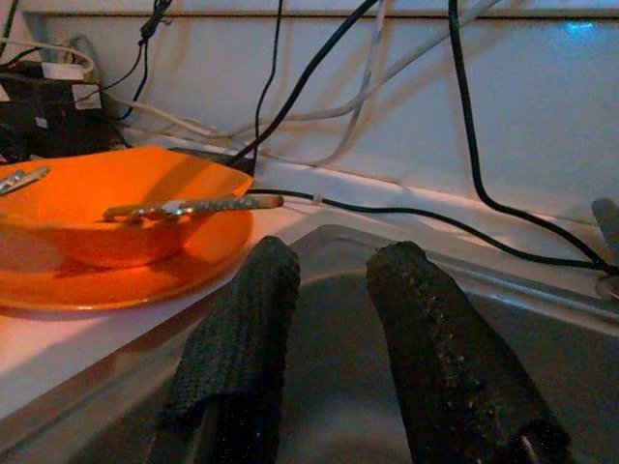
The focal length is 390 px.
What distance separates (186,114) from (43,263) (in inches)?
12.37

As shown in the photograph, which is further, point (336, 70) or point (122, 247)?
point (336, 70)

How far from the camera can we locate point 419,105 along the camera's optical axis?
362 millimetres

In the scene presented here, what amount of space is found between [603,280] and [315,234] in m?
0.243

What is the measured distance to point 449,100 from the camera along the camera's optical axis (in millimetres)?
345

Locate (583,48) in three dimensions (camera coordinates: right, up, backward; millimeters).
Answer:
(211, 134, -288)

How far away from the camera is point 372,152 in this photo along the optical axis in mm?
408

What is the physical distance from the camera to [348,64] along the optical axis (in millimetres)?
382

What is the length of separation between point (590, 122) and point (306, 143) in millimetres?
268

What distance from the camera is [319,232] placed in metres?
0.379

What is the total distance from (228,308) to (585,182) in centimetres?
34.9

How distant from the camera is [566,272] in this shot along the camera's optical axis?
12.89 inches

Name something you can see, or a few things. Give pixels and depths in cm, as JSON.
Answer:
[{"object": "orange bowl", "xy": [87, 208], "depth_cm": 34.4}]

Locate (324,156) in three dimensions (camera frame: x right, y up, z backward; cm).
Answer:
(2.0, 8.0, -43.9)

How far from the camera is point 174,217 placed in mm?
233

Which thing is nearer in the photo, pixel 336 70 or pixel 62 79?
pixel 336 70

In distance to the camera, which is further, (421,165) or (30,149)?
(30,149)

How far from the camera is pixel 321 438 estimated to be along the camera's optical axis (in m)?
0.334
